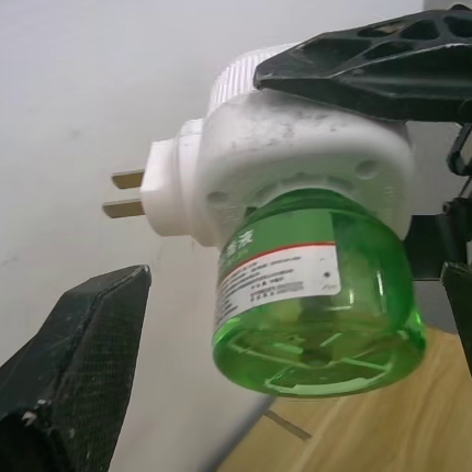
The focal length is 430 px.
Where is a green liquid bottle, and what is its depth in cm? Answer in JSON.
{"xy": [317, 316], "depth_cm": 7.7}
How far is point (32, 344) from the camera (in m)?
0.067
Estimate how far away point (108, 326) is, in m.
0.076
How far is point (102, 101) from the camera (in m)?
0.175
